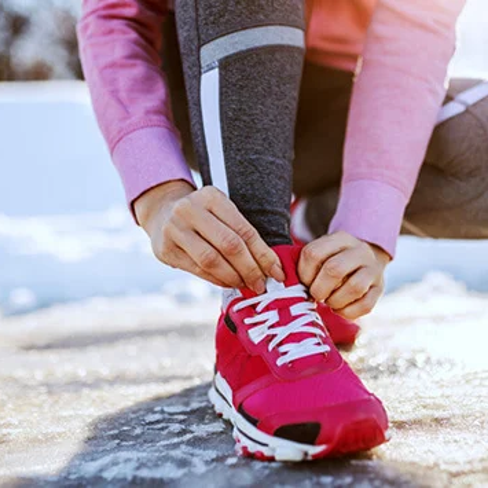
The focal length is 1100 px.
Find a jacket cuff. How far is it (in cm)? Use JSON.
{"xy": [149, 161], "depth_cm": 112.5}
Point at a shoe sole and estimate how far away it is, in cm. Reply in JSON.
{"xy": [286, 447], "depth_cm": 95.6}
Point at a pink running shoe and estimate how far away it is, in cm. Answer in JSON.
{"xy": [287, 378], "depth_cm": 100.5}
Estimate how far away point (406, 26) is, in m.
1.22
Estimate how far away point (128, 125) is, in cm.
115.6
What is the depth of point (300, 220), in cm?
165.3
